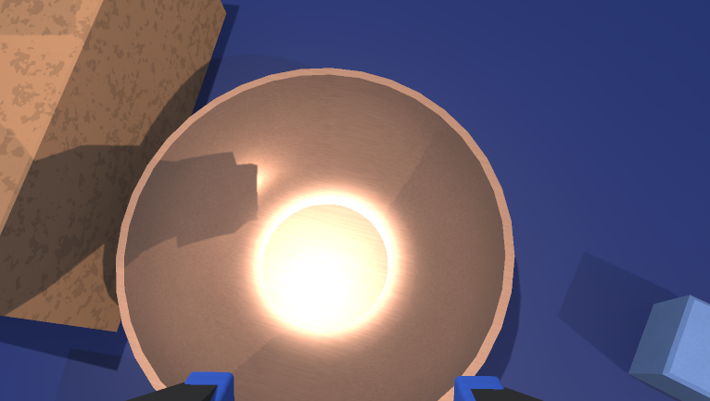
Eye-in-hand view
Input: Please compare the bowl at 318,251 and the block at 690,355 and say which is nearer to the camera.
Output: the block
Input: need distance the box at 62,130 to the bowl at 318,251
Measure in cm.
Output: 10.7 cm
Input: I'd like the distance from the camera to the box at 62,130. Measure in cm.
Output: 16.1 cm
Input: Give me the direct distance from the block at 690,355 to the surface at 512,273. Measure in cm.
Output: 6.8 cm
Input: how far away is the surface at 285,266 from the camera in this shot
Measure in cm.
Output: 21.4 cm
